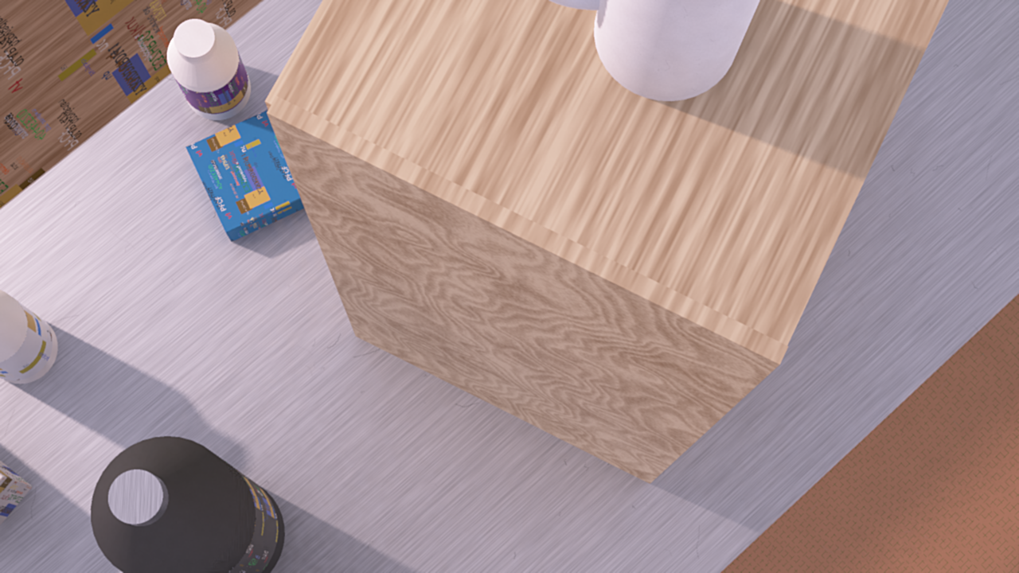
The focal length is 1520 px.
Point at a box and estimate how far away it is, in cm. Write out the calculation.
Location: (246, 176)
Edge pixels: (226, 128), (269, 224)
Apparent size = sqrt((269 - 226)^2 + (224 - 128)^2) = 105 px
True size: about 8.2 cm
Distance = focal length * true size / apparent size = 1520 * 8.2 / 105 = 118.7 cm
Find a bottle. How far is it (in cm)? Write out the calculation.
Location: (208, 69)
Edge pixels: (178, 84), (238, 54)
Apparent size = sqrt((238 - 178)^2 + (84 - 54)^2) = 67 px
True size: about 5.0 cm
Distance = focal length * true size / apparent size = 1520 * 5.0 / 67 = 113.4 cm
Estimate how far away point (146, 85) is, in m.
2.02
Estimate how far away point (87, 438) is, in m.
1.16
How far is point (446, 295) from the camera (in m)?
0.87
